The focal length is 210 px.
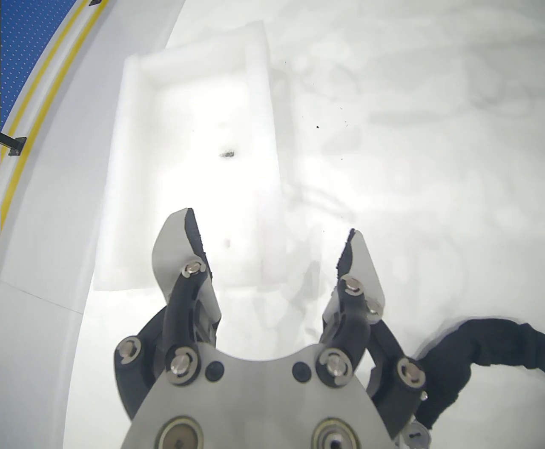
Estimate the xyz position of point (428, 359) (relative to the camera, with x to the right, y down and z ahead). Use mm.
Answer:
(130, 101, 147)

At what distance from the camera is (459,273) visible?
0.162 m

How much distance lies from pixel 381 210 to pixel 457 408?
17.4cm

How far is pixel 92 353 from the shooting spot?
20.3 centimetres

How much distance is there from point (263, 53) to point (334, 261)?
0.212m

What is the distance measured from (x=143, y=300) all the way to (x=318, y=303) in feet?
0.569

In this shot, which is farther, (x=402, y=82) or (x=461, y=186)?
(x=402, y=82)

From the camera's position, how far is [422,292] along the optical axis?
0.541ft

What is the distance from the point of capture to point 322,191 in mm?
197

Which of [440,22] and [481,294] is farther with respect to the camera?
[440,22]

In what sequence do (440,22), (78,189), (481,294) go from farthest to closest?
(78,189)
(440,22)
(481,294)

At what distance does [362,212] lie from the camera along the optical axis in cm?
18.6

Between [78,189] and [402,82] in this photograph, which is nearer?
[402,82]

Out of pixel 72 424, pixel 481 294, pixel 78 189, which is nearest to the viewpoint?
pixel 481 294

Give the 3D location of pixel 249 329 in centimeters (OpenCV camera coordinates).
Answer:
(-1.0, 9.2, 18.3)

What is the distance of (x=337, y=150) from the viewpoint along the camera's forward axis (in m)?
0.203

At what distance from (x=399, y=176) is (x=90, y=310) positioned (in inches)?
13.69

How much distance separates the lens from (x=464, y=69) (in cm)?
19.6

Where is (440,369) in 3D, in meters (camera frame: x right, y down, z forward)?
(0.133, 0.104, 0.138)

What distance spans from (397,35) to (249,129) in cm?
21.5

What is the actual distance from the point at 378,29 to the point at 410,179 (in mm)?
198

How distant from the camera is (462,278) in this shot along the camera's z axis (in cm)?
16.1

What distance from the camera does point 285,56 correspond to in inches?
9.37
